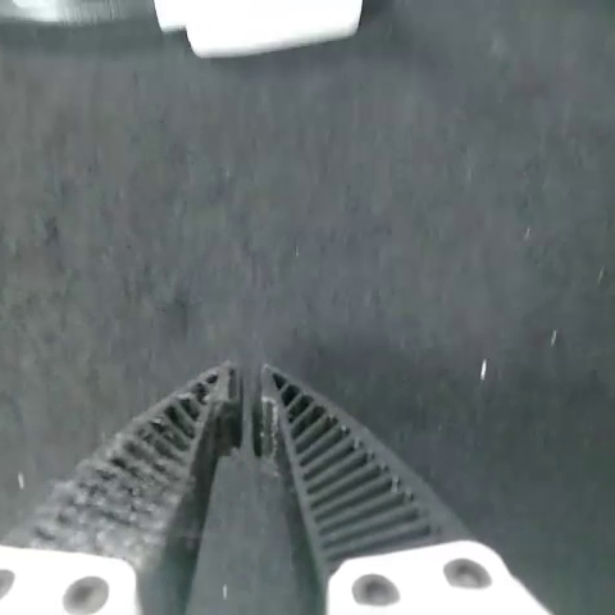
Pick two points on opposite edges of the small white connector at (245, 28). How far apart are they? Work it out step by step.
Real size ≈ 5.5 cm
Edges: (162, 28), (356, 28)
Size in pixels = 356 - 162 = 194 px
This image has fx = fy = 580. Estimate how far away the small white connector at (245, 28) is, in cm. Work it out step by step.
Depth = focal length · real size / size in pixels = 580 · 5.5 / 194 = 16.4 cm
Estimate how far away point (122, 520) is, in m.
0.084
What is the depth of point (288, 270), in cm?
15.2
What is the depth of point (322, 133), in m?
0.158
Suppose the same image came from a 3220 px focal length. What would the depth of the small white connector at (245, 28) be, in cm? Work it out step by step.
Depth = focal length · real size / size in pixels = 3220 · 5.5 / 194 = 91.3 cm
